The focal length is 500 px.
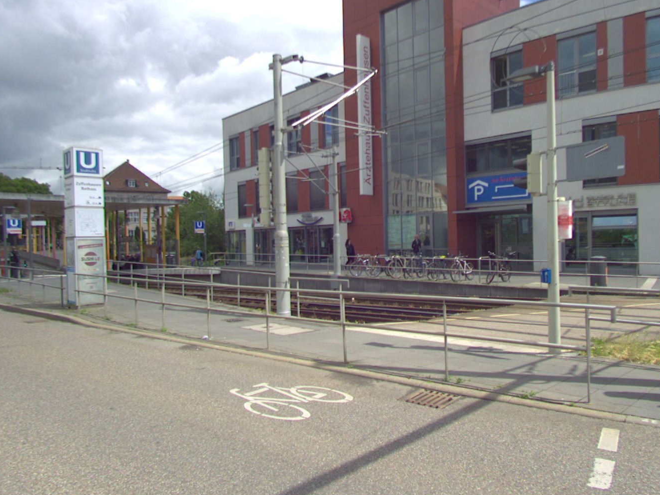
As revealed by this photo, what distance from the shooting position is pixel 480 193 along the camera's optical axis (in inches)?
986

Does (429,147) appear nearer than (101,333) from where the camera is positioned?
No

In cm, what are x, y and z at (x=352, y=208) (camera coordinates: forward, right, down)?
(3024, 138, -231)

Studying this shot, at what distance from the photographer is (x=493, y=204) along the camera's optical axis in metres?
24.6

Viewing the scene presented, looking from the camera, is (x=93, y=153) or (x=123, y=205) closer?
(x=93, y=153)

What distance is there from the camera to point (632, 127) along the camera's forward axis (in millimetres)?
20625

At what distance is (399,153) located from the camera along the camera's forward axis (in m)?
27.9

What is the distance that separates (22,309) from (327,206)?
849 inches

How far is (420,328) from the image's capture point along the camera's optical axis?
10.2m

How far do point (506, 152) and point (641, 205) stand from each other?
621 cm

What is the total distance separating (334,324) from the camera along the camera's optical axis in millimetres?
12776

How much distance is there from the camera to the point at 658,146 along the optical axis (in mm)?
20141

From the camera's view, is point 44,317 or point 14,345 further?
point 44,317

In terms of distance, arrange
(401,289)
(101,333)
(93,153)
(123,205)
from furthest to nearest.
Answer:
1. (123,205)
2. (401,289)
3. (93,153)
4. (101,333)

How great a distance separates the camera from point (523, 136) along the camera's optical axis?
77.0 feet

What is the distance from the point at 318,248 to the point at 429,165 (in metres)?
10.7

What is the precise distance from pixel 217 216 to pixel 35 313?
50802mm

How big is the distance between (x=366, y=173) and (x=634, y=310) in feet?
60.1

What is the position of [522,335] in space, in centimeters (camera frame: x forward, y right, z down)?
(891, 346, 153)

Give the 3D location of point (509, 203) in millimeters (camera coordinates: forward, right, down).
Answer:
(23990, 8696, -2081)

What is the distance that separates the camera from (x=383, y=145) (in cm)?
2854

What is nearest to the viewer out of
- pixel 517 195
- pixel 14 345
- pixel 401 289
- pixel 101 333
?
pixel 14 345

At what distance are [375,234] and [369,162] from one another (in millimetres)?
4060
